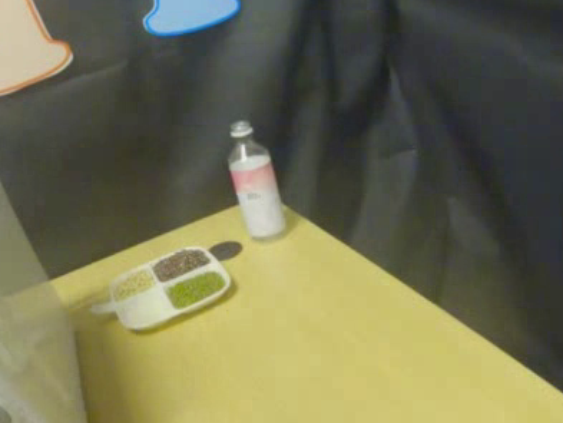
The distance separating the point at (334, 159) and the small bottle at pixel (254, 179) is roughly 0.268m.
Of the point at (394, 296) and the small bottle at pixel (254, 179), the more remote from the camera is the small bottle at pixel (254, 179).
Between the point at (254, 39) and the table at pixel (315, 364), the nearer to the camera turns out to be the table at pixel (315, 364).
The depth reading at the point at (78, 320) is 0.562m.
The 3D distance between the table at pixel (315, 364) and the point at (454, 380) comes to 0.135m.
